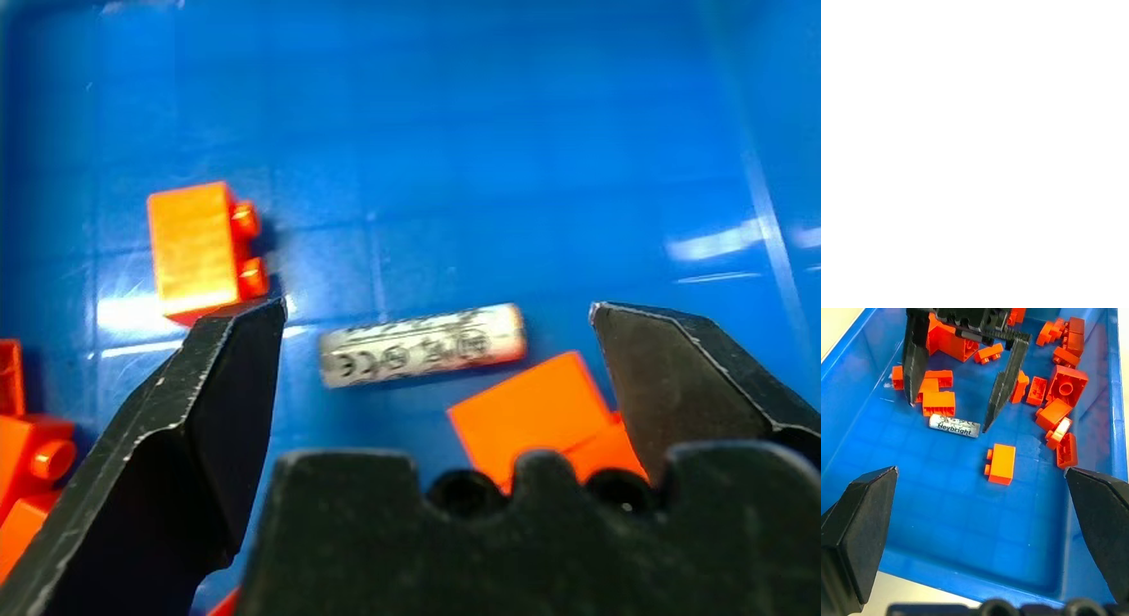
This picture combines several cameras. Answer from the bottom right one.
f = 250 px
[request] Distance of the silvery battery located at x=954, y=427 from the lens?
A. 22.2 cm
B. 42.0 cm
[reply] A.
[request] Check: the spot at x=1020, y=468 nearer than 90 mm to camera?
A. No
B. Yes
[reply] A.
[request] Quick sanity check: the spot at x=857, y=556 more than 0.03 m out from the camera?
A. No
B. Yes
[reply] B.
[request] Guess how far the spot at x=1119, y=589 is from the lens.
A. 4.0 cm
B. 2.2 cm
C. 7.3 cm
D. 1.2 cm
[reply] C.
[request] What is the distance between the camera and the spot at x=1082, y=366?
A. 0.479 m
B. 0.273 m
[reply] B.
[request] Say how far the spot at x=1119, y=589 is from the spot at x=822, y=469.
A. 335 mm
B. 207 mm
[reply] B.
